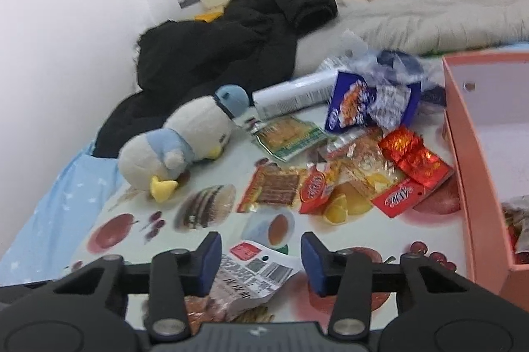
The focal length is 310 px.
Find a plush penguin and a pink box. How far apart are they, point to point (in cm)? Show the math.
Plush penguin: pixel (196, 133), depth ~ 50.5 cm
Pink box: pixel (515, 112), depth ~ 33.0 cm
Offset across the image ~ 48.2 cm
Depth offset = 50.5 - 33.0 = 17.5 cm
Total distance = sqrt(offset across the image**2 + depth offset**2) = sqrt(48.2**2 + 17.5**2) = 51.3 cm
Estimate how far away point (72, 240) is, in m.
0.496
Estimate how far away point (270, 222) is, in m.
0.384
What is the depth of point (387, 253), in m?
0.283
